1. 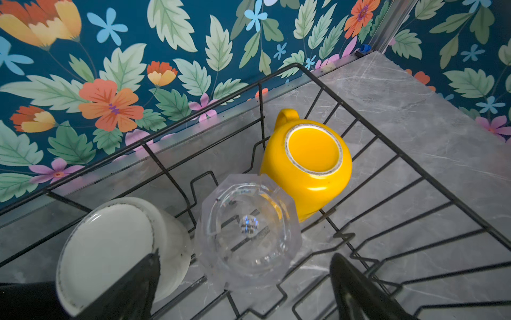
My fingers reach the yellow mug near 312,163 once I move 59 mm to the right, 19 mm up and 73 mm forward.
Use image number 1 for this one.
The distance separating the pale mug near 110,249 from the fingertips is 112 mm.
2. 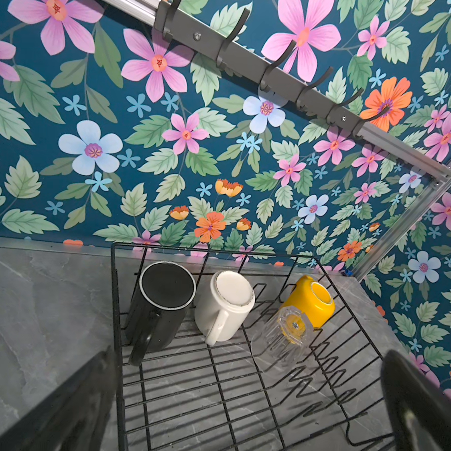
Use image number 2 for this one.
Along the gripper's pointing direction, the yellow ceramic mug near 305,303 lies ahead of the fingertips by 318 mm.
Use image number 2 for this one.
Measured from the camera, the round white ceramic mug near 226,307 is 418 mm away.
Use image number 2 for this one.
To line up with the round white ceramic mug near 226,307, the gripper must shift left.
